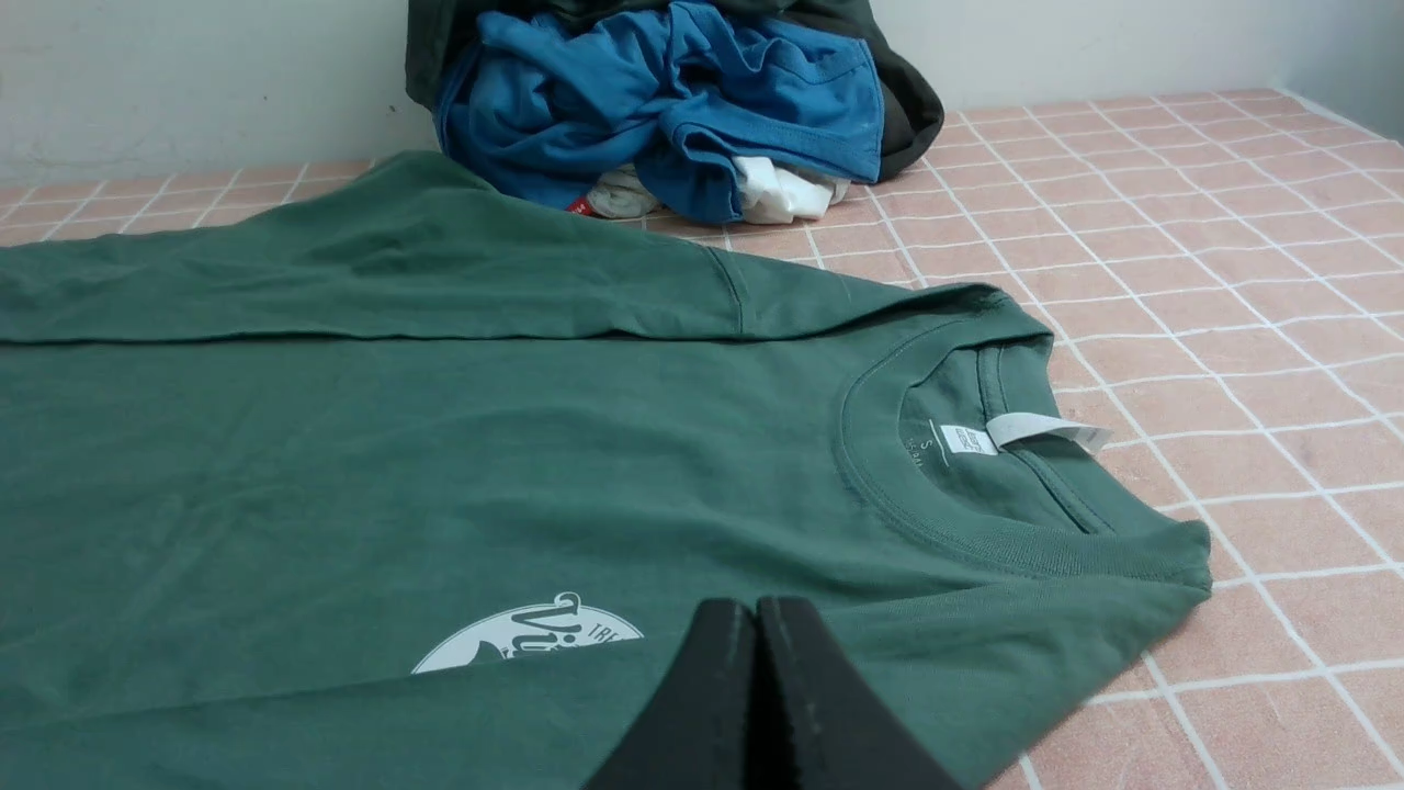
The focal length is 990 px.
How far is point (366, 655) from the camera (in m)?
0.314
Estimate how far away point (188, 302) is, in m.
0.492
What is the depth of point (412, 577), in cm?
34.1
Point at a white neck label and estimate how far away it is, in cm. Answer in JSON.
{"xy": [1022, 427], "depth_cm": 39.4}
